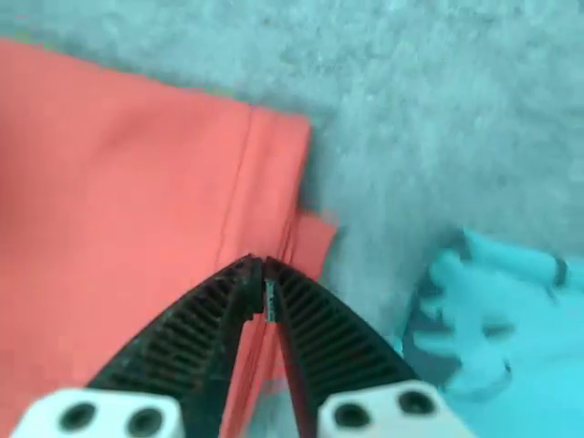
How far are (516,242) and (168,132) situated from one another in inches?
5.07

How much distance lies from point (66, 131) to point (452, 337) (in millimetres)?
143

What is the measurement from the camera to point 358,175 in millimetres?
142

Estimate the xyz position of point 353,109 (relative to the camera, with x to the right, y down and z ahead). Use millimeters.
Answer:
(21, -34, 134)

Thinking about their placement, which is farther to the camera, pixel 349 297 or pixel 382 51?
pixel 349 297

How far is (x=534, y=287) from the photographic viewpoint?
0.443 ft

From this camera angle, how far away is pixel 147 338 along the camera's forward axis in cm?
9.3

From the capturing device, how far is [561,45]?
13.1cm

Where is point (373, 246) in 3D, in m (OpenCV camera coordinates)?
(0.031, 0.012, 0.151)

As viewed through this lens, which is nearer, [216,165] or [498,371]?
[216,165]

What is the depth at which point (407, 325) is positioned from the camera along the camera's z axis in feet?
0.492

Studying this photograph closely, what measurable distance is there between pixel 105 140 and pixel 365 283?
4.02 inches

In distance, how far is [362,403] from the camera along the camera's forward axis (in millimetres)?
75

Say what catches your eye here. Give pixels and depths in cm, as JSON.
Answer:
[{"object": "red shirt", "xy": [119, 182], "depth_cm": 13.5}]

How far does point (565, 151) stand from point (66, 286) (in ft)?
0.589

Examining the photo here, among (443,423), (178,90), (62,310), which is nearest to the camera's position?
(443,423)

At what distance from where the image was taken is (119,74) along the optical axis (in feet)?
0.414

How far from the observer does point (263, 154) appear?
13.1 cm
